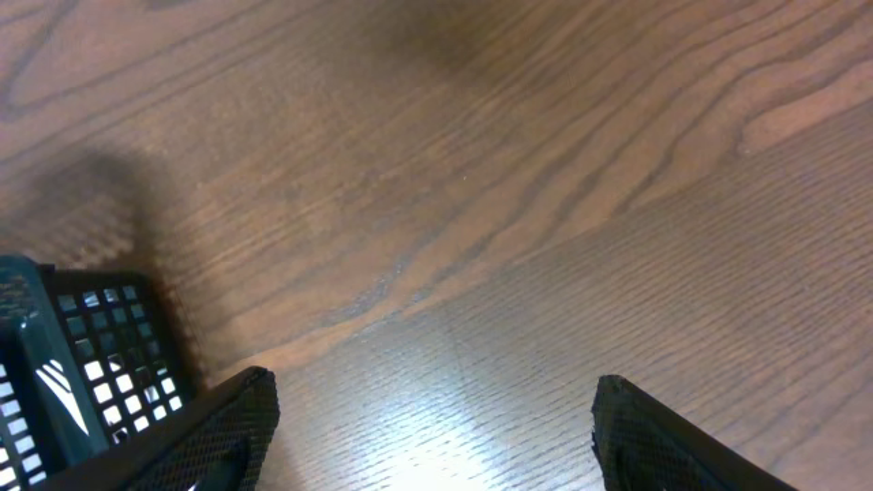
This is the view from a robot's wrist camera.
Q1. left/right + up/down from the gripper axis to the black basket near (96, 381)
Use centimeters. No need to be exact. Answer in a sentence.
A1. The sideways and vertical offset from the gripper's axis to the black basket near (96, 381) is 17 cm to the left and 8 cm down.

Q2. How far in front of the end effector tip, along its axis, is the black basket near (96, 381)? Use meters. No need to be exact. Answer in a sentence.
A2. The black basket near (96, 381) lies ahead of the gripper tips, along the gripper axis, by 0.10 m.

